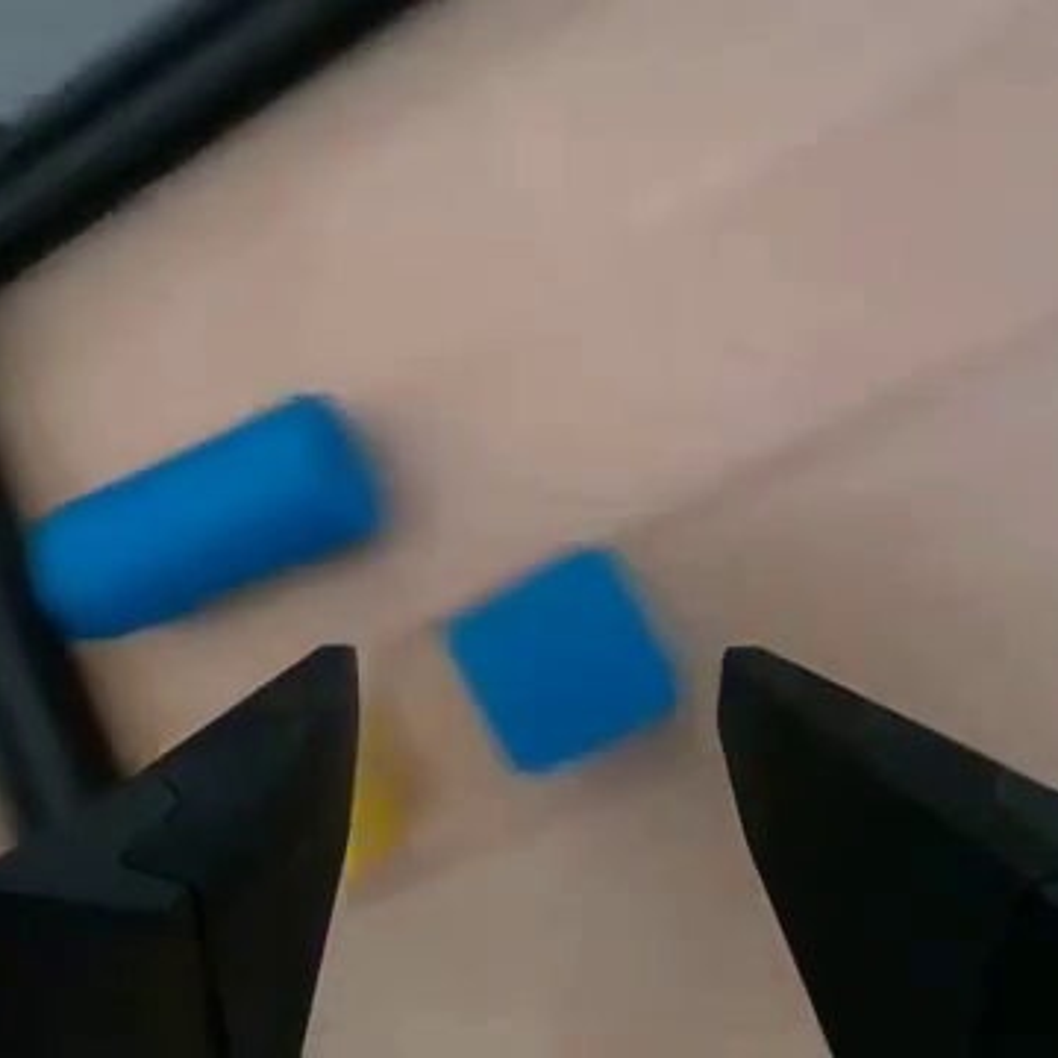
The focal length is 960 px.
To widen the gap between the blue block at (568, 671) and the blue cylinder at (260, 501) by nudging only the blue cylinder at (260, 501), which side of the blue cylinder at (260, 501) do you touch, left or right, in the camera's view?
(a) right (b) left
a
If the blue block at (568, 671) and the blue cylinder at (260, 501) were packed into a tray keeping their left-to-right order from the photo, which end would the blue cylinder at (260, 501) go in, right or left?
(a) left (b) right
a
